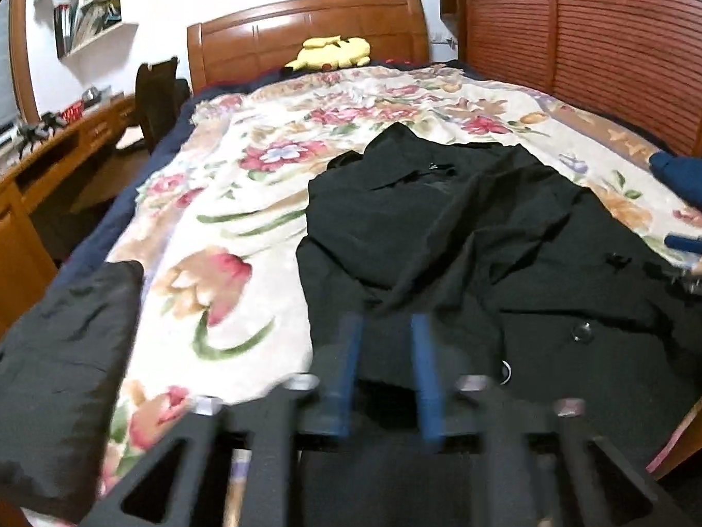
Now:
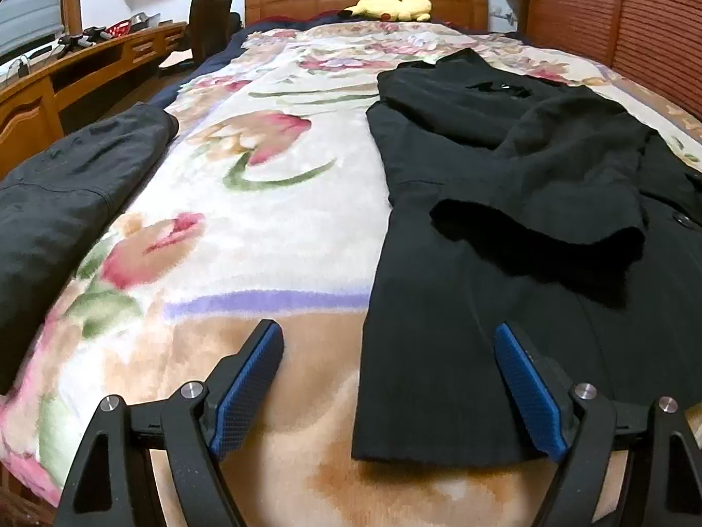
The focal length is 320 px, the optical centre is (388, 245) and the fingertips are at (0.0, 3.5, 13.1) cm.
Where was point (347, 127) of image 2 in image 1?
[281, 273]
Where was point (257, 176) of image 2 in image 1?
[218, 341]
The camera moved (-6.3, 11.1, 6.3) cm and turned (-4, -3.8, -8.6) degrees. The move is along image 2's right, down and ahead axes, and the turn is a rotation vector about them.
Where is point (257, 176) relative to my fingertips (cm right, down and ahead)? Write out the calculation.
In image 1: (218, 341)
Lens distortion: too large to triangulate
Depth ≈ 23.8 cm
Right of the camera ≈ -10.5 cm
Down from the camera ≈ -5.6 cm
Offset = (right, down, depth) - fingertips = (-10.5, -5.6, 23.8) - (0.0, 3.5, 13.1) = (-10.5, -9.1, 10.7) cm
Would closing now pinch that exact spot? no
